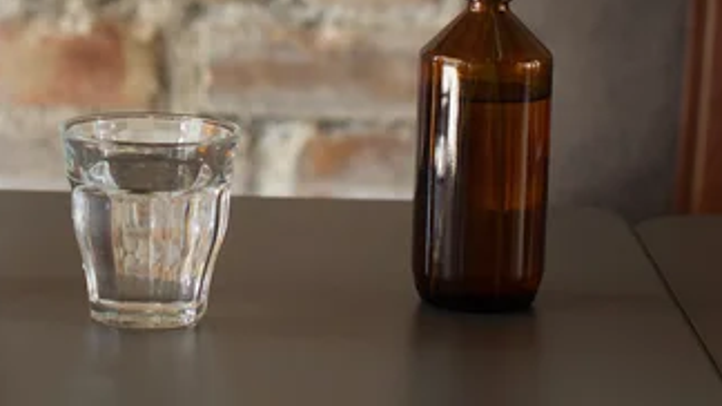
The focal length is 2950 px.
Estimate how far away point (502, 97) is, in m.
1.302
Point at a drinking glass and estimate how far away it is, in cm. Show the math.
Location: (150, 213)
Opposite edges: (148, 326), (150, 114)
Span in pixels = √((150 − 148)² + (326 − 114)²) = 212 px
True span ≈ 9.2 cm
Depth = focal length × true span ÷ span in pixels = 2950 × 9.2 ÷ 212 = 128.0 cm
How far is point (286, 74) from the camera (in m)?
1.902
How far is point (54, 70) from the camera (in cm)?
190.5
